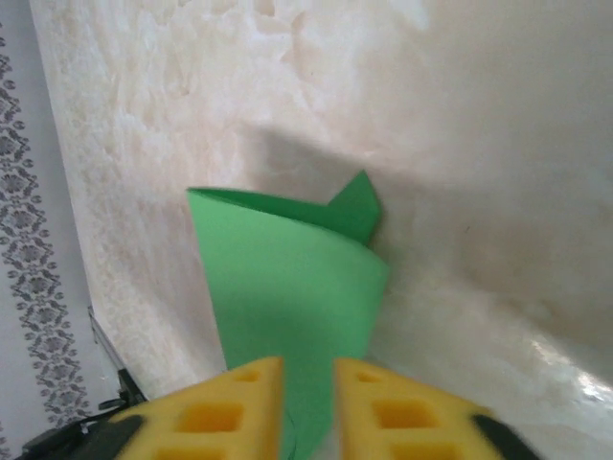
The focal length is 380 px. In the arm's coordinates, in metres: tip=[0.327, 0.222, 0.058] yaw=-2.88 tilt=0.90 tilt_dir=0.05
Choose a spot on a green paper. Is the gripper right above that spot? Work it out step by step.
Green paper: pixel (297, 280)
Going straight down, the gripper lands at: (420, 316)
Offset right in the picture ≈ -0.031 m
Offset up in the picture ≈ 0.009 m
Picture right, in the arm's axes = (cos(yaw), sin(yaw)) = (cos(-2.88), sin(-2.88)) = (-0.966, -0.259)
Picture up, in the arm's axes = (-sin(yaw), cos(yaw)) = (0.259, -0.966)
Move = offset right * picture right + offset up * picture up = -0.031 * (-0.966, -0.259) + 0.009 * (0.259, -0.966) = (0.032, -0.001) m
Target = tip + move = (0.327, 0.222) + (0.032, -0.001) = (0.359, 0.221) m
Length of the move = sqrt(0.032^2 + (-0.001)^2) = 0.032 m
Lined up (within 0.02 m)? 0.032 >= 0.02, so no
